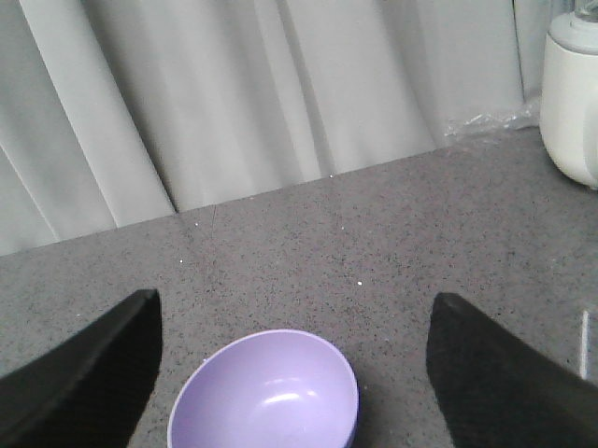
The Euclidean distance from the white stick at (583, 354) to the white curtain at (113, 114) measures 60 cm.
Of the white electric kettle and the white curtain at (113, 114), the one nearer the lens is the white electric kettle.
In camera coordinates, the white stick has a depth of 37 cm.
